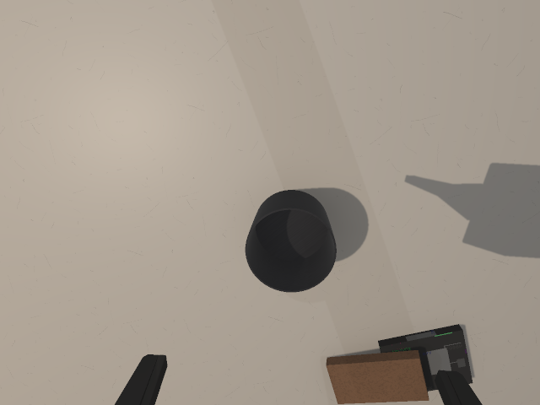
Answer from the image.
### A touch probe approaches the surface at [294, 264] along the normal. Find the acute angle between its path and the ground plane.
2 deg

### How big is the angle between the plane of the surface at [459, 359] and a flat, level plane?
0 deg

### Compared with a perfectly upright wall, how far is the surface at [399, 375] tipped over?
80 deg

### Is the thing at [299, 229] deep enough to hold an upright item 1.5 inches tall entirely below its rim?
yes

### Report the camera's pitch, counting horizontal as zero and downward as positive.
73 deg

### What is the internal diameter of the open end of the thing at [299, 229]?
2.6 inches

